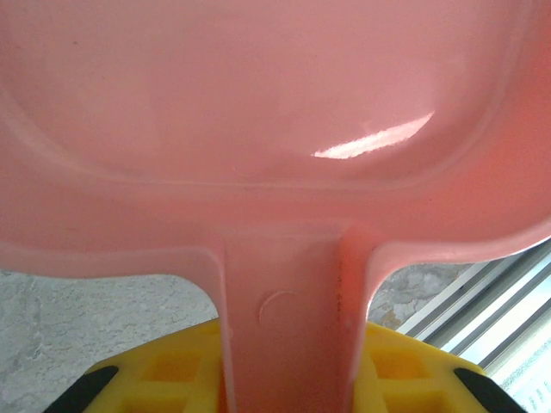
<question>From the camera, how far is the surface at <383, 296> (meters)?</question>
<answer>0.287</answer>
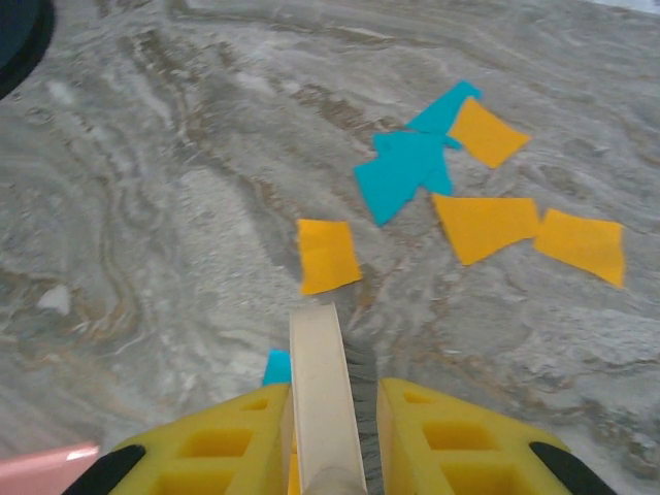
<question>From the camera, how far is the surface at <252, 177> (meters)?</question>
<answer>0.298</answer>
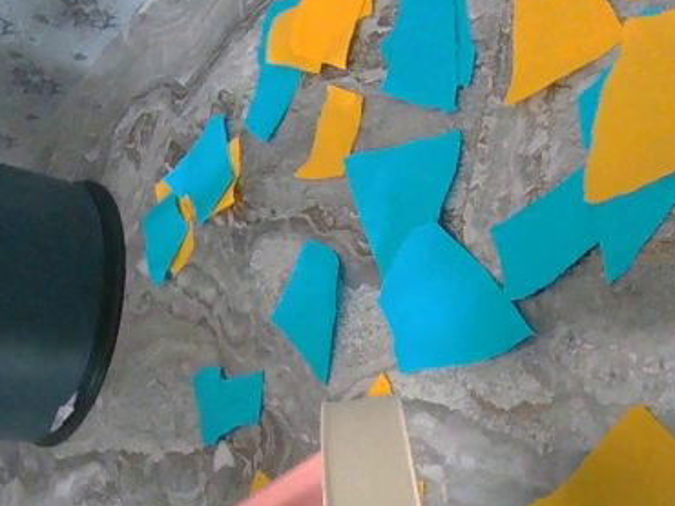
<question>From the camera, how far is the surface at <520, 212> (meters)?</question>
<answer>0.295</answer>
